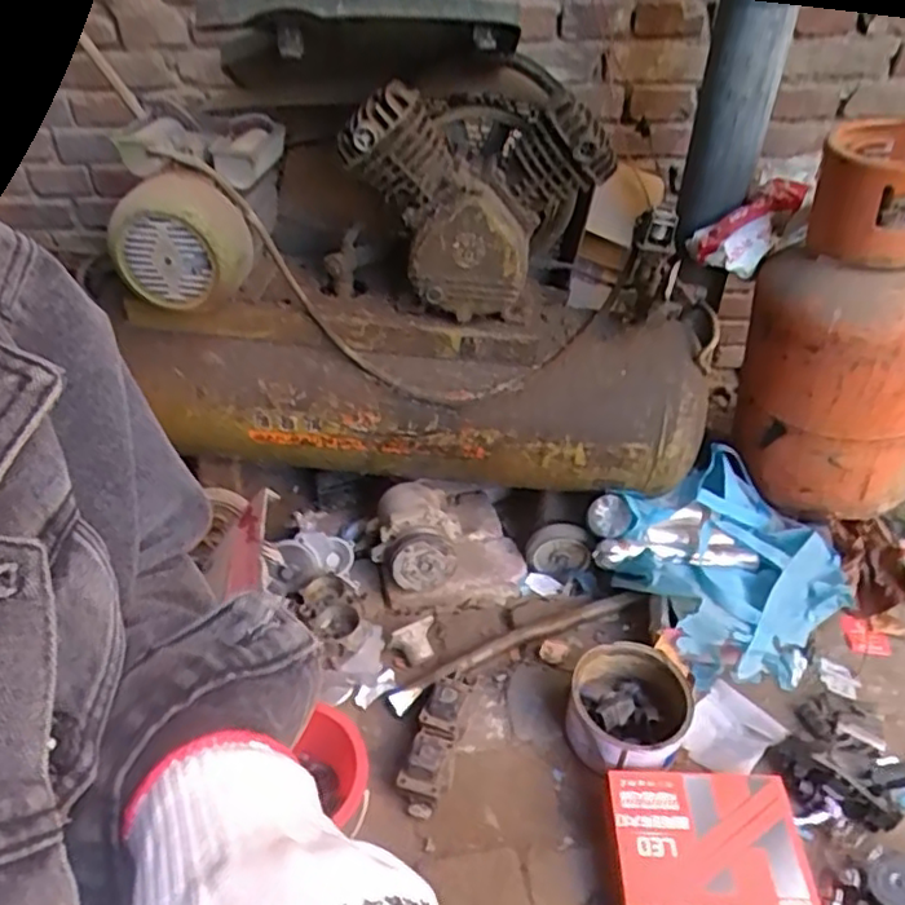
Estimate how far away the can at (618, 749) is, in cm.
97.0
